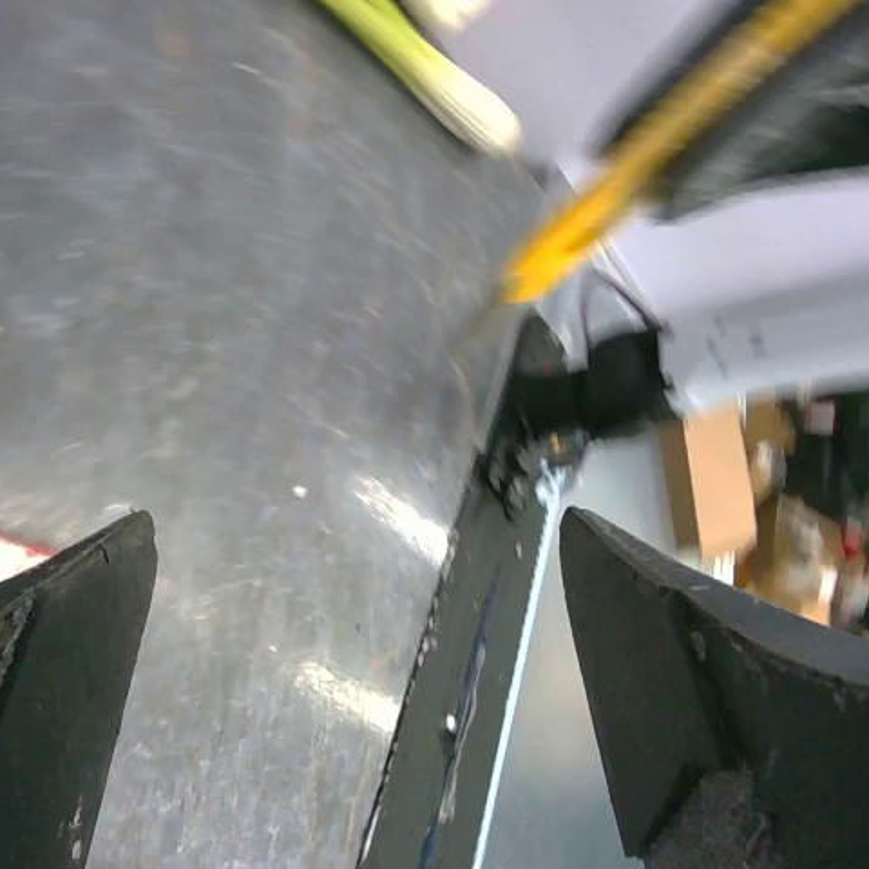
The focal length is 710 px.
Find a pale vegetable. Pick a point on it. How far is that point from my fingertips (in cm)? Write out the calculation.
Where the fingertips would meet: pixel (354, 529), depth: about 14.9 cm
Pale vegetable: pixel (466, 107), depth: about 61.0 cm
Ahead = object depth - fingertip depth = 61.0 - 14.9 = 46.1 cm
Right of the fingertips: about 8.9 cm
Down from the fingertips: about -30.3 cm
Distance = sqrt(ahead^2 + right^2 + down^2) = sqrt(46.1^2 + 8.9^2 + (-30.3)^2) = 55.9 cm
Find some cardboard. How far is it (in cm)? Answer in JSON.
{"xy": [703, 448], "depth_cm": 88.4}
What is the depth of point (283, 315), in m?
0.47
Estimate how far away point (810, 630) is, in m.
0.08
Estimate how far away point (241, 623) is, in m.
0.41
